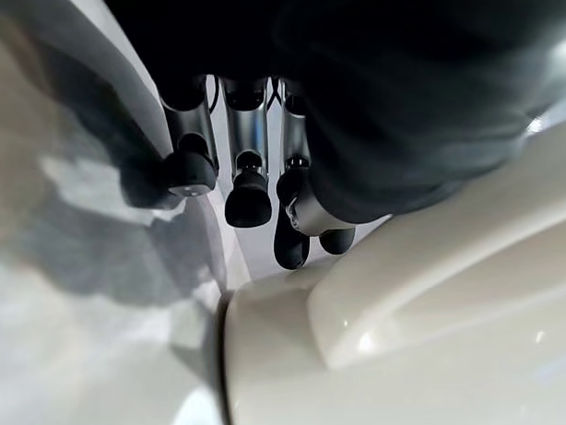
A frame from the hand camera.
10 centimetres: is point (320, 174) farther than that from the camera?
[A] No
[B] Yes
A
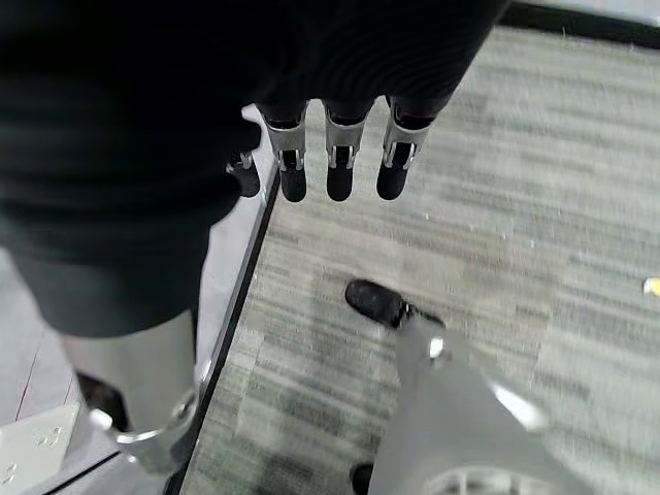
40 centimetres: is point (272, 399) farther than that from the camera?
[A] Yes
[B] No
A
